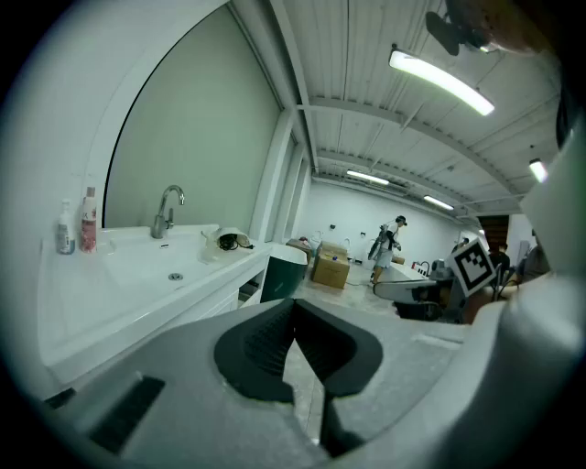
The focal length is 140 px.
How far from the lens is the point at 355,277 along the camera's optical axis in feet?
10.662

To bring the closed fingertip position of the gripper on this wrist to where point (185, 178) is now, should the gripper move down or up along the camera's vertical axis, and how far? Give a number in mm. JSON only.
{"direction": "up", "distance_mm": 411}

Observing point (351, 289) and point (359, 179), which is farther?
point (359, 179)

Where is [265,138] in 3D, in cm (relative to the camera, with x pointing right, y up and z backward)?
(-36.4, 121.1, -158.7)

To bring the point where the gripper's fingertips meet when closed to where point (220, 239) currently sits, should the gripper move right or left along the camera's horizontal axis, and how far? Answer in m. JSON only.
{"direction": "left", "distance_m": 0.433}

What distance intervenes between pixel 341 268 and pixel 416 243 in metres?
4.101

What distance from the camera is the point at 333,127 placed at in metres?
2.313

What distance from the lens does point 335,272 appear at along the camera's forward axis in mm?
2356

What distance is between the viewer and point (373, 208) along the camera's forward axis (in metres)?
4.436

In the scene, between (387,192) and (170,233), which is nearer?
(170,233)

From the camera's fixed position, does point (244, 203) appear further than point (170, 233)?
Yes

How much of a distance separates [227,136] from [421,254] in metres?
6.445

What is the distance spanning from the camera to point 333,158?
3.270 metres

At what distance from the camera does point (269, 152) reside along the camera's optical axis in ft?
5.766

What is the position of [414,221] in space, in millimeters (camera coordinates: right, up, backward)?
(4396, 384, -4124)

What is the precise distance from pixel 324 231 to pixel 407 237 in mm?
3133

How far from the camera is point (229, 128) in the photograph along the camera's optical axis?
0.963 meters

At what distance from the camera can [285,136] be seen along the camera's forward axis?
1.751 meters

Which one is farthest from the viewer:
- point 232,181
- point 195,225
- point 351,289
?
point 351,289

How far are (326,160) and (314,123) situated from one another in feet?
4.853

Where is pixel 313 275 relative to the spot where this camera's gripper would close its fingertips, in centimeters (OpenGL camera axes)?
(35.4, -75.2, -236.4)

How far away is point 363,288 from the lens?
2.647 m

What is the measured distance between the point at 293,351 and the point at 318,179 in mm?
4659

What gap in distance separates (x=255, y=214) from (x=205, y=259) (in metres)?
1.199

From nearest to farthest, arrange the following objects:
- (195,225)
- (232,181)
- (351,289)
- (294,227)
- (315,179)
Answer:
(195,225), (232,181), (351,289), (294,227), (315,179)

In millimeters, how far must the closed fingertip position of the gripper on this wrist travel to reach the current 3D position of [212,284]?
370

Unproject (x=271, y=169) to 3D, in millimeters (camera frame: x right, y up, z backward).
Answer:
(-304, 838, -1770)
